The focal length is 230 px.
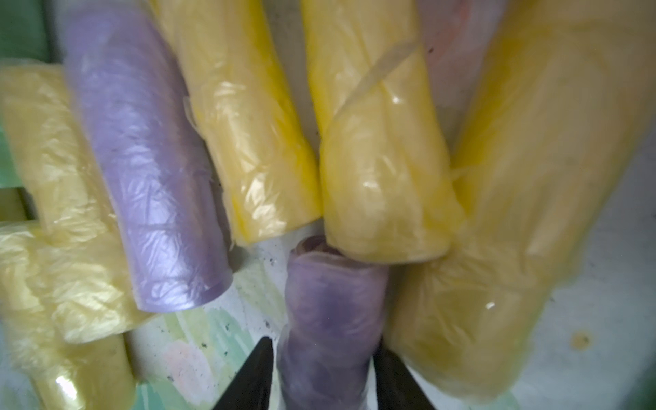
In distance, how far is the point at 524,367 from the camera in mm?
96

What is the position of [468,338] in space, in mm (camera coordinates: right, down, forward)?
(44, 35, 68)

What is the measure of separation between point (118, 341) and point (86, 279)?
54 millimetres

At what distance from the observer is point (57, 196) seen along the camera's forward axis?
8.8cm

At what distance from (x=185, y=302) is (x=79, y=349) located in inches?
2.67

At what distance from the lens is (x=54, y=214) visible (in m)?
0.09

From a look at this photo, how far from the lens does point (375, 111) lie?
0.189ft

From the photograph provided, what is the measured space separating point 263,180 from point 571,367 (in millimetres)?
138

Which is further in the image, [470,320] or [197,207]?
[197,207]

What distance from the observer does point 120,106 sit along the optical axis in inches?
2.95

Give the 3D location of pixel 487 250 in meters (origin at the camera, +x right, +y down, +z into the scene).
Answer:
(0.045, 0.009, 0.063)

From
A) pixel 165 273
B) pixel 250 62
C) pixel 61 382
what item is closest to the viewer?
pixel 250 62

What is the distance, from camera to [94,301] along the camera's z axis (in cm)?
9.2

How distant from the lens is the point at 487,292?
6.5cm

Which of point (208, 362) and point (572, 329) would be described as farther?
point (208, 362)

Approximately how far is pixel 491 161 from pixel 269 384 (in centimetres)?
10.2

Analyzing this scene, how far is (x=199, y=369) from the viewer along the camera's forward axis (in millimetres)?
130

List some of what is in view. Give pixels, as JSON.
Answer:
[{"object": "purple roll", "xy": [333, 312]}]
